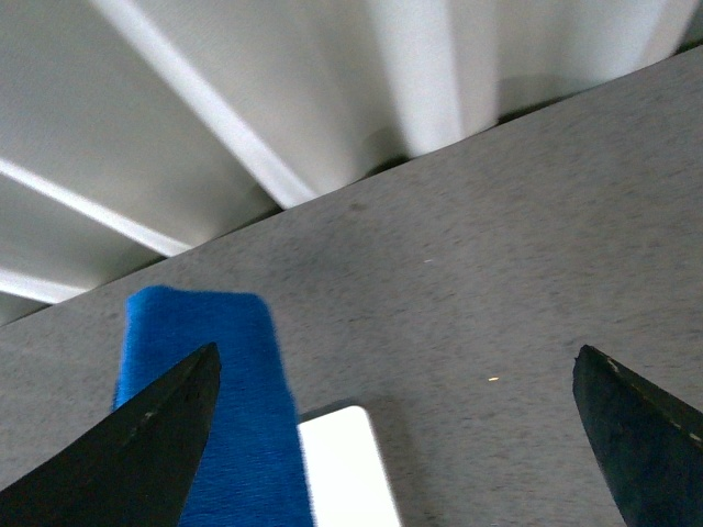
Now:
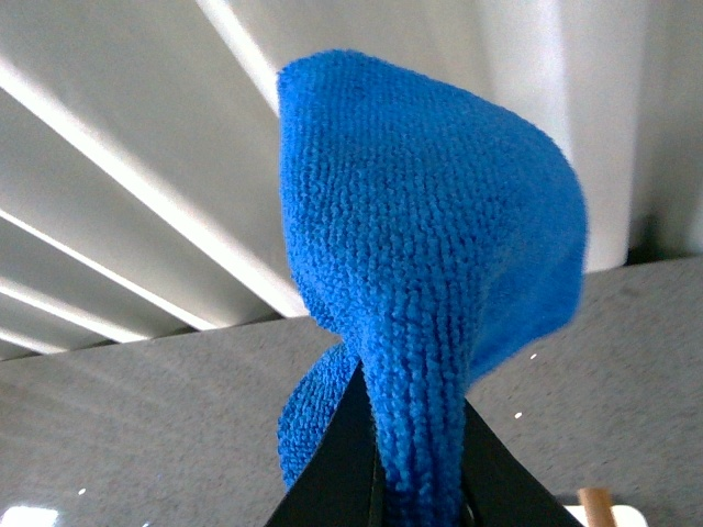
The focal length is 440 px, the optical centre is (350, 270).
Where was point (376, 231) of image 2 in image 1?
moved
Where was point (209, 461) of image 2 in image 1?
out of view
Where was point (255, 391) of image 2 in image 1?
[21, 390]
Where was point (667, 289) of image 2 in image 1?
[385, 198]
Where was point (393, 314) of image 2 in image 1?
moved
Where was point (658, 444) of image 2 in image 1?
[380, 343]
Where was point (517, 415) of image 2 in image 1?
hidden
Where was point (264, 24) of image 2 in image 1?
out of view
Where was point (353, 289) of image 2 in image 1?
moved
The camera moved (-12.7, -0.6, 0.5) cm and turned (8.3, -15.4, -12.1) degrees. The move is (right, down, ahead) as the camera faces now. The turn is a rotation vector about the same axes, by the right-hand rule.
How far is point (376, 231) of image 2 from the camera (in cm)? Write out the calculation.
Same point in image 1: it moved, so can't triangulate
Depth by eye ≈ 7.9 cm
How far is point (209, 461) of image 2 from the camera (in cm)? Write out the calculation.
Same point in image 1: out of view, so can't triangulate
Depth by eye ≈ 47.6 cm
